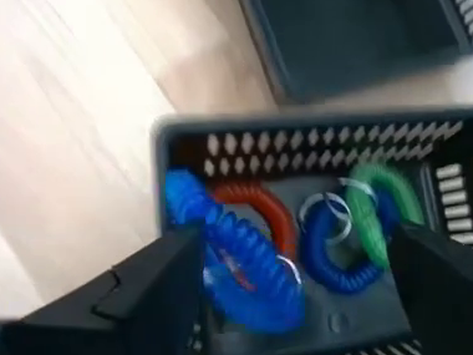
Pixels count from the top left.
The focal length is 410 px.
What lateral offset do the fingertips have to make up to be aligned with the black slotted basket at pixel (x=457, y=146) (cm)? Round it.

Best guess: 8 cm right.

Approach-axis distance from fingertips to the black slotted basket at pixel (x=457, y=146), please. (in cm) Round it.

It's 9 cm.

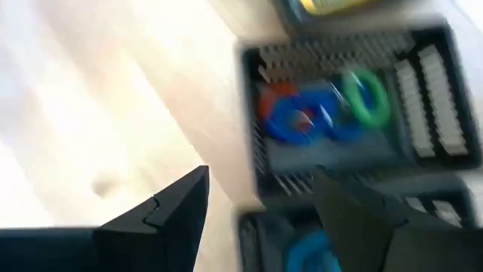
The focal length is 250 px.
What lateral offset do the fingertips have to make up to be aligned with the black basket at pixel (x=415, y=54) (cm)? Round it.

Best guess: 13 cm right.

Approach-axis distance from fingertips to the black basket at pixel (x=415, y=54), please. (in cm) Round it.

It's 11 cm.

